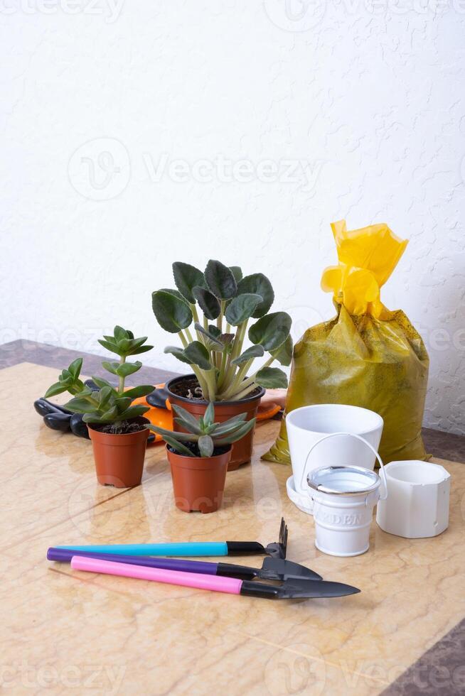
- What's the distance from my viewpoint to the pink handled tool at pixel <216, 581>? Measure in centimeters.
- 91.0 cm
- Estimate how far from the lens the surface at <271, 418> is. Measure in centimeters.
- 129.8 cm
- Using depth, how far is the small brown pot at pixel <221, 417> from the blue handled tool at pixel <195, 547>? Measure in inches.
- 7.6 in
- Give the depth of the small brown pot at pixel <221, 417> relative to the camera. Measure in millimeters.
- 1120 mm
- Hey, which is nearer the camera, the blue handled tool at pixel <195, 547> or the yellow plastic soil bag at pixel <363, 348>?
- the blue handled tool
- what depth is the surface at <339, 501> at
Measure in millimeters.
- 946 mm
